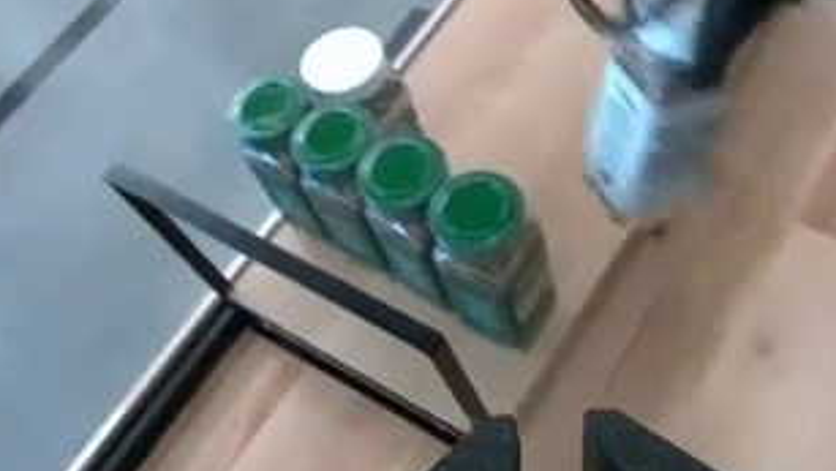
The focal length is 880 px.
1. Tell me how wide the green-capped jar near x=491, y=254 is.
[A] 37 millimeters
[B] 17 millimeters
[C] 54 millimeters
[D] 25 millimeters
C
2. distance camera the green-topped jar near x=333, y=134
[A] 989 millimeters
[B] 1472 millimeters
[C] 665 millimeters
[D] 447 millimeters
D
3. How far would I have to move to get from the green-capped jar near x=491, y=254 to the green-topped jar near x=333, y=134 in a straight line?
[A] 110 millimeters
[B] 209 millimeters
A
